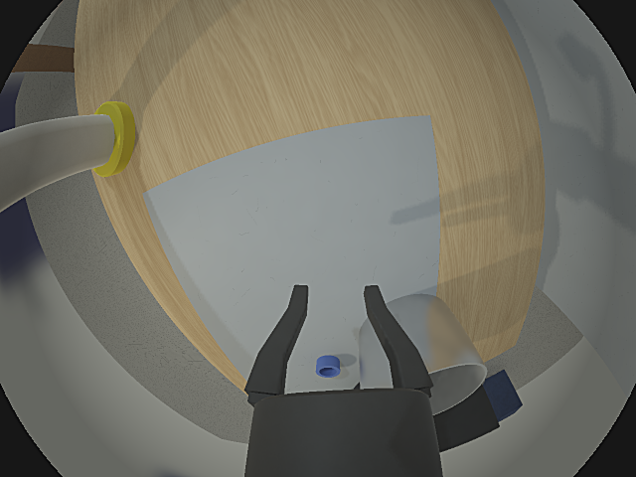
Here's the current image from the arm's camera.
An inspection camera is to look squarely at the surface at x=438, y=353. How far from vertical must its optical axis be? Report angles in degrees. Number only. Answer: 90
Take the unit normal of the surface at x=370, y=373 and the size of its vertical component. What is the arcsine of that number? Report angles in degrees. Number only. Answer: 1
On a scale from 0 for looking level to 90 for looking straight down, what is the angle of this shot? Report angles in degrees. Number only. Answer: 66
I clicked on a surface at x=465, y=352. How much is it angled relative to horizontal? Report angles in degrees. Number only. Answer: 89
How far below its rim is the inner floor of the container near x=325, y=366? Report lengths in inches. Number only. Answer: 0.6
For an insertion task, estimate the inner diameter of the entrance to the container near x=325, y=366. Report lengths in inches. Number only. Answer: 0.9
